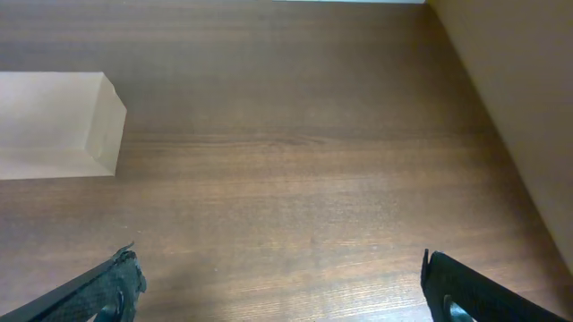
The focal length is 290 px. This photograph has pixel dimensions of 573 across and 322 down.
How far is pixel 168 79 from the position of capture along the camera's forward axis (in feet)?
1.91

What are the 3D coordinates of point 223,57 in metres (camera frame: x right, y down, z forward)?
(-0.130, -0.220, 0.623)

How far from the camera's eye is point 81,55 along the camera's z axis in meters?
0.59

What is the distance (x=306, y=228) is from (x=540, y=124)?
1.529 feet

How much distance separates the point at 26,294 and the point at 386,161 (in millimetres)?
590

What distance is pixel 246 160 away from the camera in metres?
0.52

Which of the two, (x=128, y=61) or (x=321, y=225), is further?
(x=128, y=61)

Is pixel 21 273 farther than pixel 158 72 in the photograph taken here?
No

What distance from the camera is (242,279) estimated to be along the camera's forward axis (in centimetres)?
42.6

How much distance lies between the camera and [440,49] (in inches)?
27.94

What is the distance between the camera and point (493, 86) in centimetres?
61.7

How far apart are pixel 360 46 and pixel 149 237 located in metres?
0.60

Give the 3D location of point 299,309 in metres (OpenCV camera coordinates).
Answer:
(0.022, 0.214, 0.415)

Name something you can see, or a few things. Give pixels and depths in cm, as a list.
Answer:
- box (54, 126): 37.9 cm

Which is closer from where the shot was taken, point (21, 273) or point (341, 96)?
point (21, 273)

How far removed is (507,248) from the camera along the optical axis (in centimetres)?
48.9

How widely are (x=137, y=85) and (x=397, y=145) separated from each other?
523 mm

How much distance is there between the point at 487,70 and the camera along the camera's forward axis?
2.067ft
